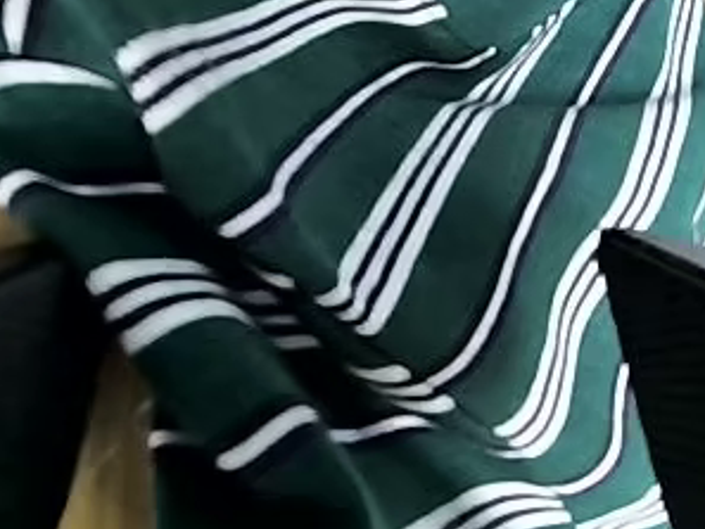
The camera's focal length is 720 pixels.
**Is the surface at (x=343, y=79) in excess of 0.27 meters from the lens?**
nope

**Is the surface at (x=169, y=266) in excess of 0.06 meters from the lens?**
yep

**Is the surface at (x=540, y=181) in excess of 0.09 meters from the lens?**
yep

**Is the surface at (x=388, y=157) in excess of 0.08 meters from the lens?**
yep

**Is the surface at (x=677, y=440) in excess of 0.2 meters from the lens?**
nope

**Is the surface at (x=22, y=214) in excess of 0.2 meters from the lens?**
nope

